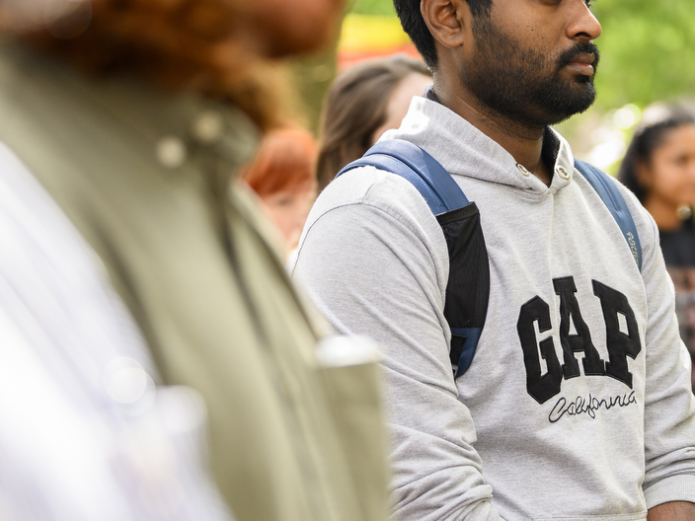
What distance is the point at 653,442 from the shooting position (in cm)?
272

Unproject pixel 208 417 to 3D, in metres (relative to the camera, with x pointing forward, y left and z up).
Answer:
(1.03, 0.11, -0.13)

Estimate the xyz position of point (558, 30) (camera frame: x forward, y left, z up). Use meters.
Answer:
(2.74, -0.45, 0.50)

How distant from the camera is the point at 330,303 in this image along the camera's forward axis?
7.98ft

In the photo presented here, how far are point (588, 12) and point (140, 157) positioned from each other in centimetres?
187

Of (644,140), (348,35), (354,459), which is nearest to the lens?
(354,459)

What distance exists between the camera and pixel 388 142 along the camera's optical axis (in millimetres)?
2701

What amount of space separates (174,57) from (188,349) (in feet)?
0.85

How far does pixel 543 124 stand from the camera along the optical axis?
2748 mm

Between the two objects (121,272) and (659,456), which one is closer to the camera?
(121,272)

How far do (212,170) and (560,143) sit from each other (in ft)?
5.90

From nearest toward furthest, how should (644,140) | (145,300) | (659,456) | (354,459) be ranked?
(145,300), (354,459), (659,456), (644,140)

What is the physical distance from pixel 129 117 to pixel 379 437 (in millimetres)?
440

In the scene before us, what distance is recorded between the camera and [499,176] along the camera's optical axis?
2633 millimetres

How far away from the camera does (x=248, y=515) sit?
1.04 metres

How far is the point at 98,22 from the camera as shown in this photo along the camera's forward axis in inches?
42.5

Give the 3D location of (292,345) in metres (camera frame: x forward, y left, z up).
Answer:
(1.19, 0.05, -0.08)

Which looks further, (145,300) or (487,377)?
(487,377)

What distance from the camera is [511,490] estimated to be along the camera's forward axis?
243 cm

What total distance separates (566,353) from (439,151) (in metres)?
0.51

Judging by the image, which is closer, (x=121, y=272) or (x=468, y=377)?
(x=121, y=272)

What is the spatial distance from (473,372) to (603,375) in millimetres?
281

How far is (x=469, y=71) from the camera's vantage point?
277cm
